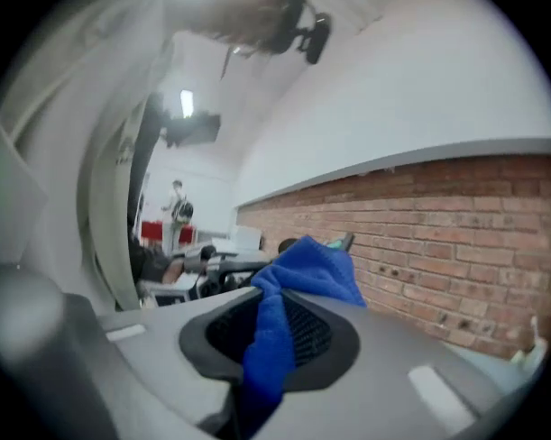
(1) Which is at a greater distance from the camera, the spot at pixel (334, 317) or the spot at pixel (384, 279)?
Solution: spot at pixel (384, 279)
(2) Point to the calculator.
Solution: Not found
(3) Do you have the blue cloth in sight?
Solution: Yes
